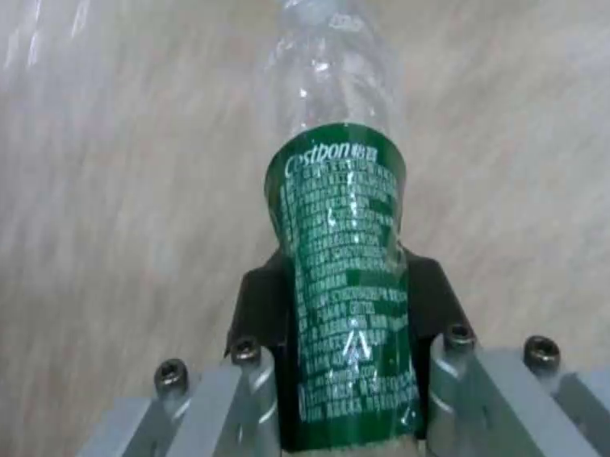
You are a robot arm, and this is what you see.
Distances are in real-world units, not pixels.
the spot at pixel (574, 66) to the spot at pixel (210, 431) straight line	24.7 cm
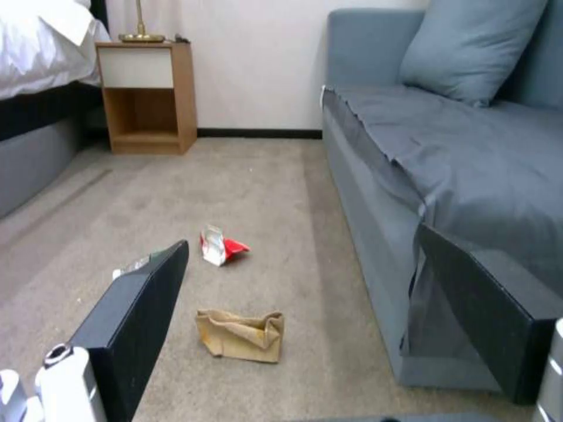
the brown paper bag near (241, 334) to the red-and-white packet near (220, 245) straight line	29.2 cm
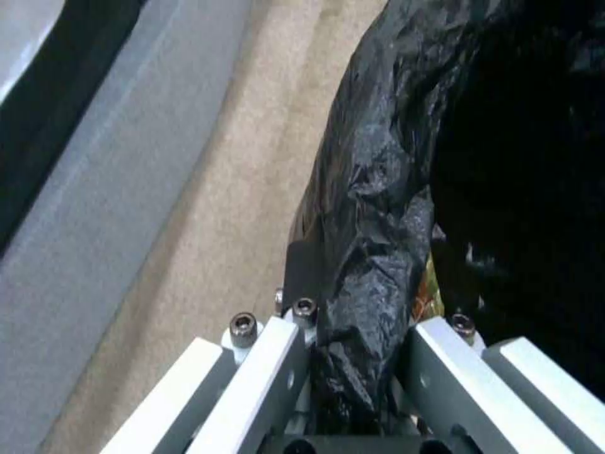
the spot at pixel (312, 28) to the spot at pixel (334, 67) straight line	9.6 cm
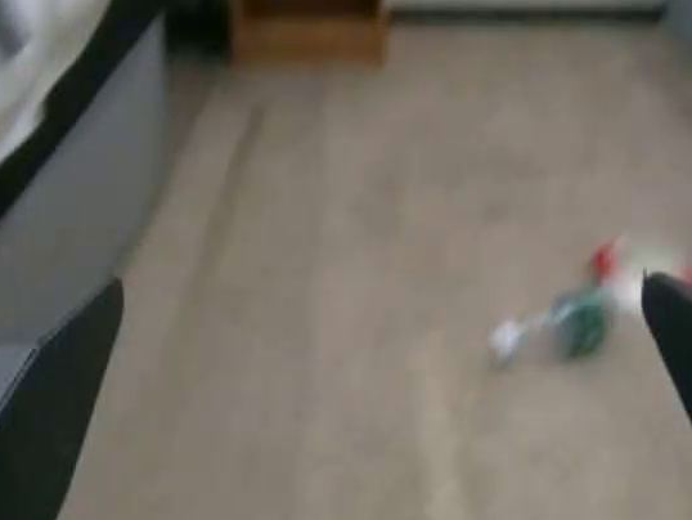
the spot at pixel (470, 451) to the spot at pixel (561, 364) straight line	18.5 cm
